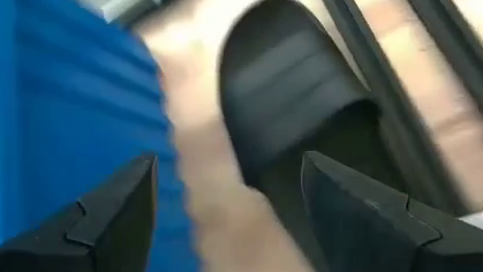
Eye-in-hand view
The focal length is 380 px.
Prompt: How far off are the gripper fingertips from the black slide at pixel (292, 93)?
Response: It measures 0.165 m.

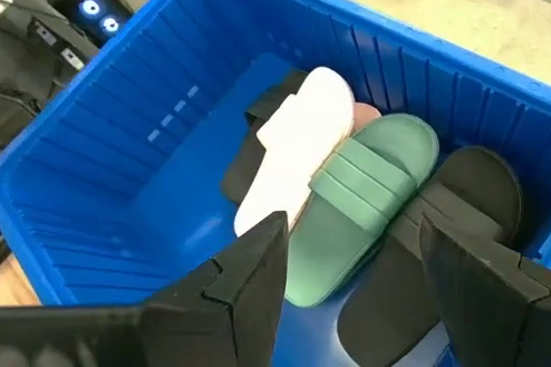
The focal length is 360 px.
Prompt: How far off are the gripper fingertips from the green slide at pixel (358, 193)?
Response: It measures 0.270 m.

